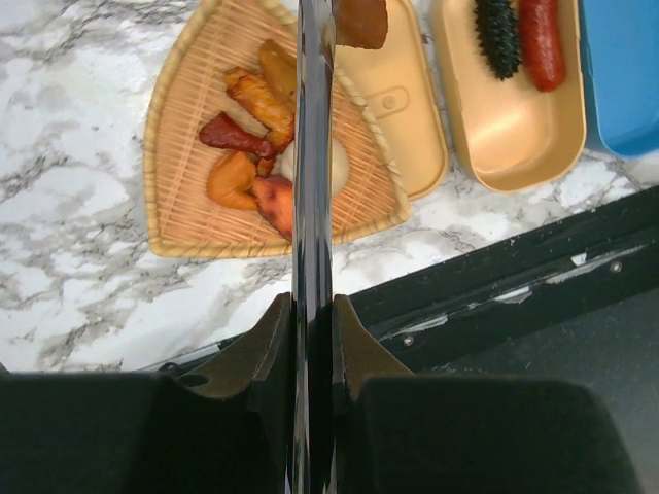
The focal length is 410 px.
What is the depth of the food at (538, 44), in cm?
31.5
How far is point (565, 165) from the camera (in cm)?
35.3
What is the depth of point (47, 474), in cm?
2.9
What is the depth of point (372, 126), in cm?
32.5
